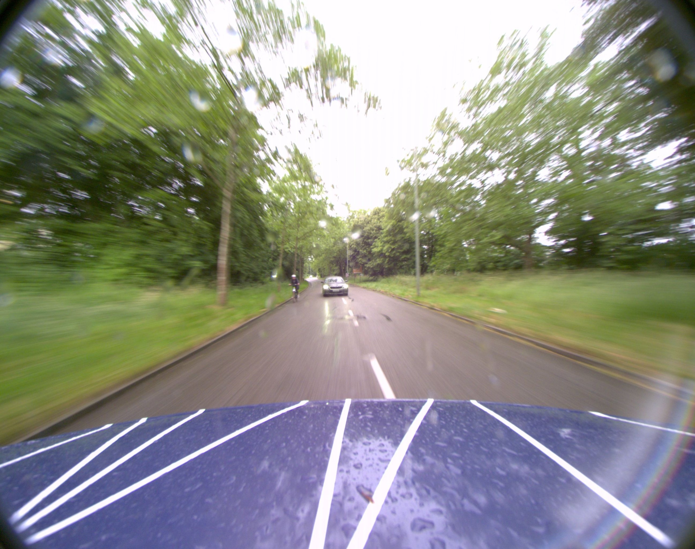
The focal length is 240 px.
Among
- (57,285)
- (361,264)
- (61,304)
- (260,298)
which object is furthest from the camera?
(361,264)

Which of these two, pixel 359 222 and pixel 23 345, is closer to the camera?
pixel 23 345

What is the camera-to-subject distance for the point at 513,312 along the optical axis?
27.9 ft

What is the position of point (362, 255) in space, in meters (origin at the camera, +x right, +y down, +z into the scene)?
(2.19, -3.39, 37.91)

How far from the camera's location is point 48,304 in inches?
241

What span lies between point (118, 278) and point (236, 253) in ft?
24.6

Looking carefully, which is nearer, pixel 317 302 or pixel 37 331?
pixel 37 331

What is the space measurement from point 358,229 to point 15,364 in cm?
3619

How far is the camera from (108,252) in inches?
457

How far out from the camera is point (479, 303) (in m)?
11.0

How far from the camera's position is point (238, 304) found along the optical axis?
1298cm

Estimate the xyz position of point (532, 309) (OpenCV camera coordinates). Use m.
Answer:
(6.57, 1.15, 8.71)

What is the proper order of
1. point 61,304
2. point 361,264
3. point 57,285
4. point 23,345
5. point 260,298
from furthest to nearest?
1. point 361,264
2. point 260,298
3. point 57,285
4. point 61,304
5. point 23,345

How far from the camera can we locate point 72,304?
718cm

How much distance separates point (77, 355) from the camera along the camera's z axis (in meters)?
4.58

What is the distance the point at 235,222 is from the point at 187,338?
1521 cm

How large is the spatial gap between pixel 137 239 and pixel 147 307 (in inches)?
277

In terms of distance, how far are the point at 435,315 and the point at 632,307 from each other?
17.1 ft

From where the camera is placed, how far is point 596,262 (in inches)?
777

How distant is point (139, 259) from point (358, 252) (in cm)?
2990

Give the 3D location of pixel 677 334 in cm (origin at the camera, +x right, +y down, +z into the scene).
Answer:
(675, 119, 502)

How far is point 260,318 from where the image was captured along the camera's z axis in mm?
9936

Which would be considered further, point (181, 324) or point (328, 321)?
point (328, 321)
